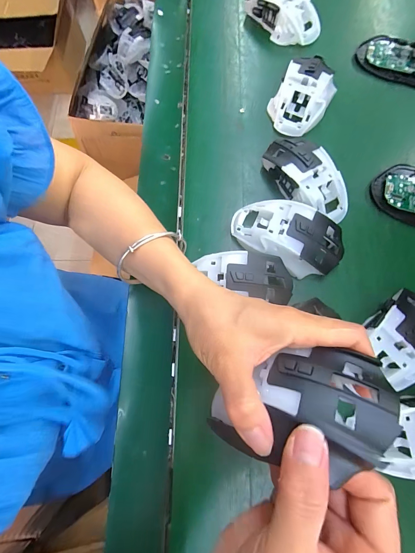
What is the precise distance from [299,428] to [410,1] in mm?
603

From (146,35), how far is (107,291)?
0.737m

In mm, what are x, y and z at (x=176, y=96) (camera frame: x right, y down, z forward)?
(-41, -240, 363)

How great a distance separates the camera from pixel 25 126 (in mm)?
205

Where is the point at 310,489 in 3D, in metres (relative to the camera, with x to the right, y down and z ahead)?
(0.045, 0.094, 0.120)

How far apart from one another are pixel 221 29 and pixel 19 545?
0.739 metres

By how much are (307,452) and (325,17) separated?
1.782 feet

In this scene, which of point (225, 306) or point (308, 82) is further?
point (308, 82)

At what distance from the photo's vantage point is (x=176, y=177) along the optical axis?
330 mm

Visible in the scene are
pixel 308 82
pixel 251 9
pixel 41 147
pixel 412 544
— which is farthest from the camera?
pixel 412 544

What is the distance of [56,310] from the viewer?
8.52 inches

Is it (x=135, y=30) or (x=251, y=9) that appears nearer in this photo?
(x=251, y=9)

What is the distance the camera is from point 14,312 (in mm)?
184

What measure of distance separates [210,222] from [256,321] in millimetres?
170

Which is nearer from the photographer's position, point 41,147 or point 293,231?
point 41,147

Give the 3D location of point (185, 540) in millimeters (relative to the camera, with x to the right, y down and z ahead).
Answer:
(-20, 230, 239)

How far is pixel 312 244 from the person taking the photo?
271 millimetres

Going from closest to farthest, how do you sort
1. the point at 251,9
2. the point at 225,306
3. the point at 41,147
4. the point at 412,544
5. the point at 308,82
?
1. the point at 225,306
2. the point at 41,147
3. the point at 308,82
4. the point at 251,9
5. the point at 412,544

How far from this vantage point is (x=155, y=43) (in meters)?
0.380

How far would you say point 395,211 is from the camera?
0.305 m

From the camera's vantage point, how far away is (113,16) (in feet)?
2.588

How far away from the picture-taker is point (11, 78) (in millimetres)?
192

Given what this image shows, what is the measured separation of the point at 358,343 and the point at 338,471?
70 millimetres
